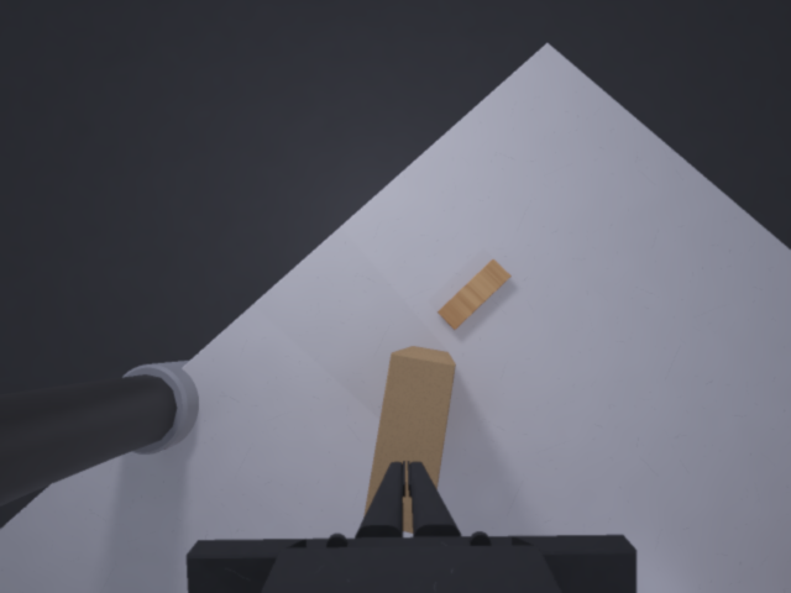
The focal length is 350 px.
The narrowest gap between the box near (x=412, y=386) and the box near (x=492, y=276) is 0.02 m.
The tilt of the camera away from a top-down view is 10°.
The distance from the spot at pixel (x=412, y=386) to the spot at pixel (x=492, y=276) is 0.18 m.
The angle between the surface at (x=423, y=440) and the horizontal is 0°.
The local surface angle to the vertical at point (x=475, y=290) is 90°.
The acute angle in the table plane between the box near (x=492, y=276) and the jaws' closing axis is 42°.
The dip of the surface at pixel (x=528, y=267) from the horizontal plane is 0°.
